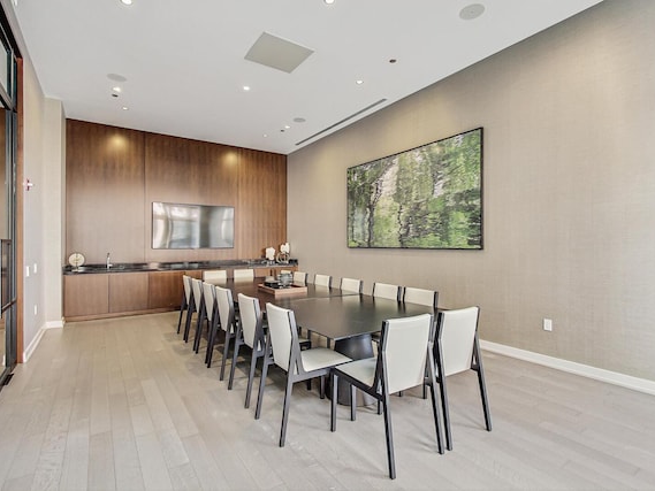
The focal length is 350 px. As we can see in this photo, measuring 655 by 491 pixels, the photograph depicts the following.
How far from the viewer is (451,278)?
15.1ft

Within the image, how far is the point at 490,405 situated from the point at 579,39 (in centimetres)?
355

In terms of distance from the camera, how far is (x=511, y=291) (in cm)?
397

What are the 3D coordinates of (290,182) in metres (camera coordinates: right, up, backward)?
(-0.86, 1.49, -8.24)

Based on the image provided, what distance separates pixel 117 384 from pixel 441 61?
4761 millimetres

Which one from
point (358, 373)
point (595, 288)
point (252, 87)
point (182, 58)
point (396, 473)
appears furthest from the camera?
point (252, 87)

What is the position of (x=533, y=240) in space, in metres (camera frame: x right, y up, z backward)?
(2.22, 0.05, -3.79)

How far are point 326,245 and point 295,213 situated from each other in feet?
4.70

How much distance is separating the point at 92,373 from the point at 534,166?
16.5 feet

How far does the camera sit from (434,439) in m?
2.29

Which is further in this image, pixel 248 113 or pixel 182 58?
pixel 248 113

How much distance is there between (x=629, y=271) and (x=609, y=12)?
2.40m

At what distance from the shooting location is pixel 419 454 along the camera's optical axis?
2.13 metres

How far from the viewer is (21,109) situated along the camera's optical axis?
11.8 feet

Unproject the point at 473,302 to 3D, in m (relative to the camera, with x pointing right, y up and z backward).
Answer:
(1.82, -0.72, -4.38)

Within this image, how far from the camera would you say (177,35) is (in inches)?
139

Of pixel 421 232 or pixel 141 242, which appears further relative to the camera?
pixel 141 242

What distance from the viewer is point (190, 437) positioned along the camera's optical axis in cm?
232

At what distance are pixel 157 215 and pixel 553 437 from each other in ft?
22.1

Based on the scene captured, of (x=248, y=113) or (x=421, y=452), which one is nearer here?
(x=421, y=452)

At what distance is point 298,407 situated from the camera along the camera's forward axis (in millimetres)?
2738

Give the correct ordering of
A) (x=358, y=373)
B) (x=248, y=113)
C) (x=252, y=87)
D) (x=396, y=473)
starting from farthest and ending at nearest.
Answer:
(x=248, y=113) > (x=252, y=87) > (x=358, y=373) > (x=396, y=473)

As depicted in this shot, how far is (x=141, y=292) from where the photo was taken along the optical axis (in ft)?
20.2
